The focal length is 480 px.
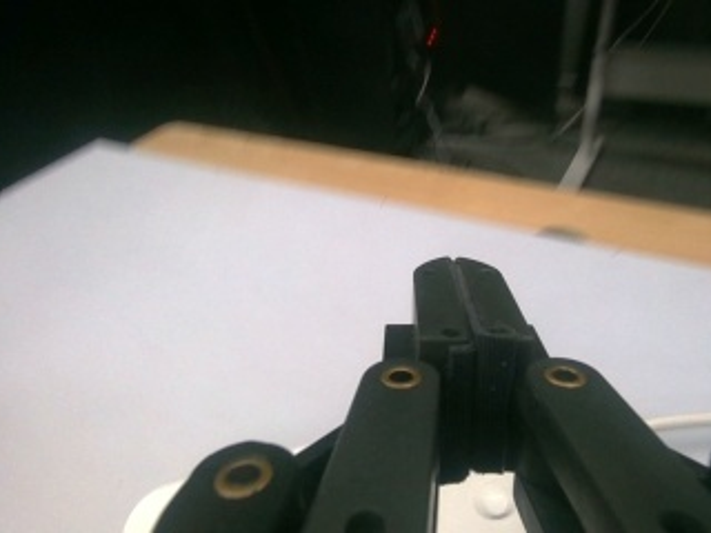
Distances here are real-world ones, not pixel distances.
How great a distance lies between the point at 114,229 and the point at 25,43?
2.504 ft

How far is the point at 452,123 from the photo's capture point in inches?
84.05

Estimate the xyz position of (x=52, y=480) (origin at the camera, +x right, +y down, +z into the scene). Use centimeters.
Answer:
(-16.0, 11.4, 27.0)

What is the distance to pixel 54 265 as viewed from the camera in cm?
43.1

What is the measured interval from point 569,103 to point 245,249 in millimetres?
1880

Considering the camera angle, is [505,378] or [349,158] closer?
[505,378]

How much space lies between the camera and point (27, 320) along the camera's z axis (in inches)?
14.90

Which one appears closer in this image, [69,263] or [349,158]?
[69,263]

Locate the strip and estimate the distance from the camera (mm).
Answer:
(492, 505), 200 mm

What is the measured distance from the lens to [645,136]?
1.805 m

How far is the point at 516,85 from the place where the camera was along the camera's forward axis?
1981 mm

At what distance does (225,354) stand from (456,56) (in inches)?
83.24

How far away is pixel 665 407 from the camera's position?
0.251 meters

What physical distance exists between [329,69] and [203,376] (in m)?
1.487

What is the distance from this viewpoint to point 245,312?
35.2 centimetres

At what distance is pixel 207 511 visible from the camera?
5.3 cm

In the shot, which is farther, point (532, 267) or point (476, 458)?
point (532, 267)

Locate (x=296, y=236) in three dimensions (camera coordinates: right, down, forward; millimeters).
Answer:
(-49, -25, 417)
